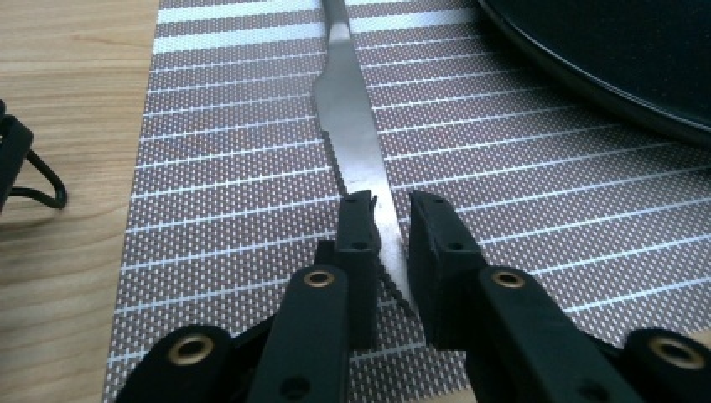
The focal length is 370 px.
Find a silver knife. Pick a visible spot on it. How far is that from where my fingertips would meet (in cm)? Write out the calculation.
Where the fingertips would meet: at (387, 227), depth ≈ 11.4 cm
Silver knife: at (344, 111), depth ≈ 14.2 cm
Ahead = object depth - fingertip depth = 14.2 - 11.4 = 2.8 cm
Right of the fingertips ≈ -1.4 cm
Down from the fingertips ≈ -4.3 cm
Total distance = √(ahead² + right² + down²) = √(2.8² + (-1.4)² + (-4.3)²) = 5.3 cm
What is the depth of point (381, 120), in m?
0.141
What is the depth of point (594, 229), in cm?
12.0
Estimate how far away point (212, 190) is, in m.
0.123
